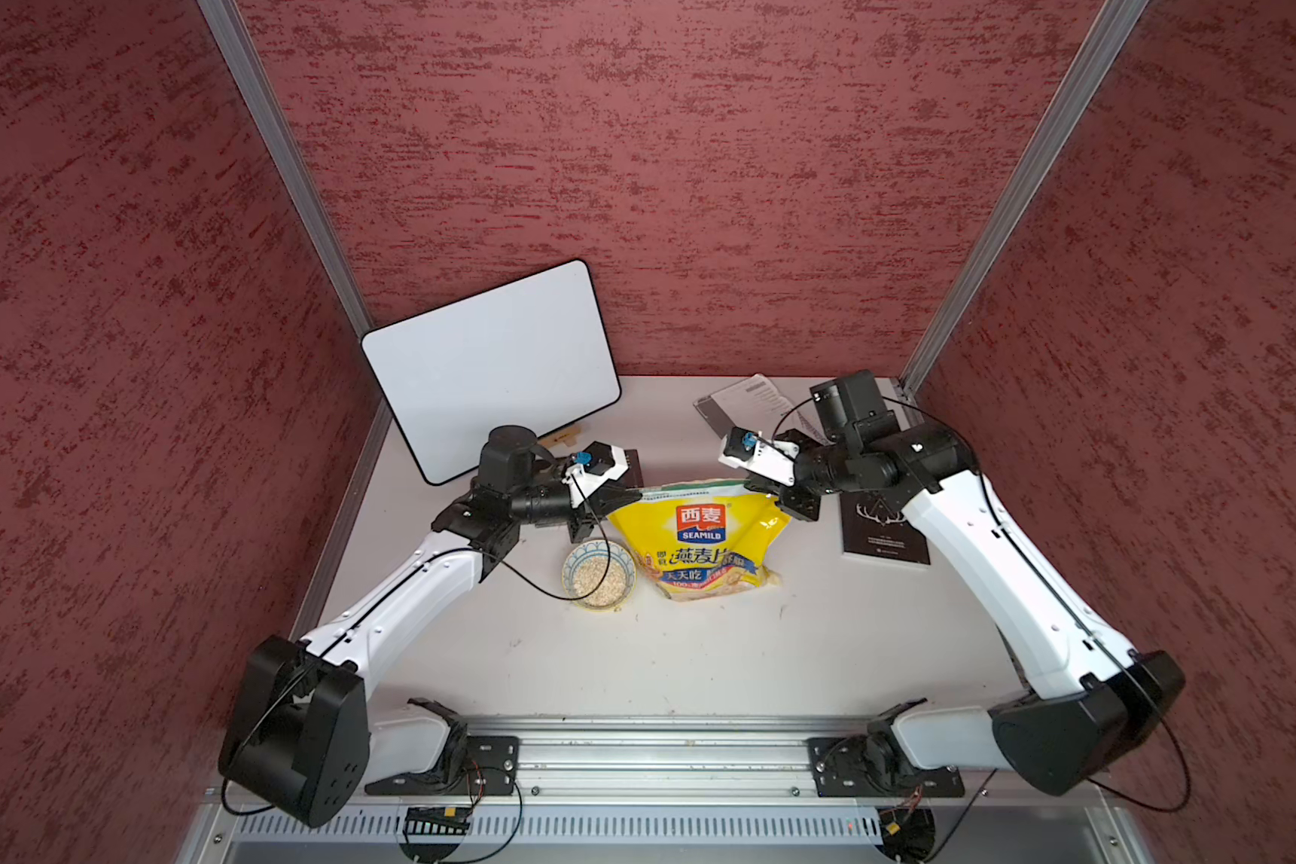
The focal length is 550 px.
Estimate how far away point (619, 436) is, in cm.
113.9
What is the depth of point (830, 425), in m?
0.594
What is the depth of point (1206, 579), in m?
0.634
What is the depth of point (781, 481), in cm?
64.4
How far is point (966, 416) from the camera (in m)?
1.078
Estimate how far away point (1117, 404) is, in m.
0.751
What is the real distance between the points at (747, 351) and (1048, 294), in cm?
53.2
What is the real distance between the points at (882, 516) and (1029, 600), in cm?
59.0
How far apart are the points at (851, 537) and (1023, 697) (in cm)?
47.3
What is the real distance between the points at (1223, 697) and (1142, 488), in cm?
24.5
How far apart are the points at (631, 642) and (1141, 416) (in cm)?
77.1
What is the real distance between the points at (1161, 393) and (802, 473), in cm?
48.5
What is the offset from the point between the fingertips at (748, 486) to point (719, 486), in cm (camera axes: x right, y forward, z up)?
-4.0, -0.5, -0.1
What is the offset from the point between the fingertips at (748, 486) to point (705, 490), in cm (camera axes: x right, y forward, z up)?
-5.9, 0.3, -0.5
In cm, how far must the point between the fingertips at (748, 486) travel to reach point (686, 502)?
8.8
